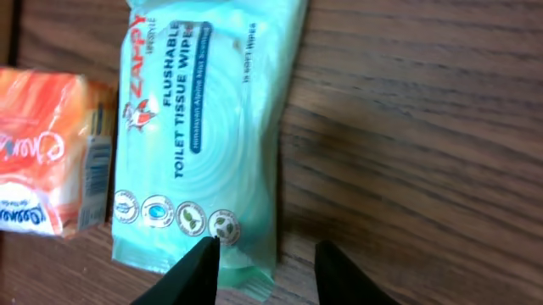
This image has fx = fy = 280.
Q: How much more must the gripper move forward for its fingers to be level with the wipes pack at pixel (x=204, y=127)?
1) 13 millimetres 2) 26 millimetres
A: 2) 26 millimetres
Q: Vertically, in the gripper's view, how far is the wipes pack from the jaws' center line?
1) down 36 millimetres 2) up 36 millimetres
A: 2) up 36 millimetres
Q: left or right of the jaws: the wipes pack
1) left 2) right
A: 1) left
